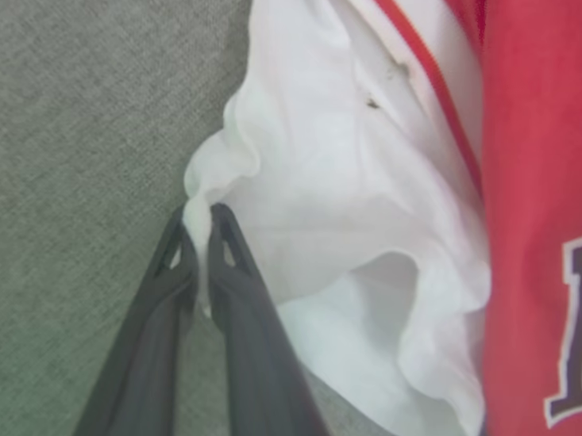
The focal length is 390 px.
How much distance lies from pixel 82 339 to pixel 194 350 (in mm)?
30

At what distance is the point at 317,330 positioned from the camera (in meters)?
0.11

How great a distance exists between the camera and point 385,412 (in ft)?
0.41

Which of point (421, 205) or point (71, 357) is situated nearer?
point (71, 357)

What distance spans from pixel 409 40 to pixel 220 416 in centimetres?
11.9

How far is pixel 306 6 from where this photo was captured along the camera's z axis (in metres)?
0.11

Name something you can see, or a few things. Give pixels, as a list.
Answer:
- white sleeve [334,231]

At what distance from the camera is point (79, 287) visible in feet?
0.31

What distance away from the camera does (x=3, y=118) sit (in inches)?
3.46

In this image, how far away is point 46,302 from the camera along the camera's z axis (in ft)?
0.30

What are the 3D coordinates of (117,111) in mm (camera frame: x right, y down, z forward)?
(-47, -29, 98)

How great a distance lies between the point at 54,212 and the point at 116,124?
0.03 metres

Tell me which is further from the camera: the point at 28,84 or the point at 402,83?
the point at 402,83

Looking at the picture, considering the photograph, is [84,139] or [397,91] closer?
[84,139]

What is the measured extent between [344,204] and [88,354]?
3.09 inches

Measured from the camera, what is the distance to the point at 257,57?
0.10m

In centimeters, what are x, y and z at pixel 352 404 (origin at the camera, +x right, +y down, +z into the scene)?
(1.8, 5.5, 12.2)

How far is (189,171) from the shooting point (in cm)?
10.2
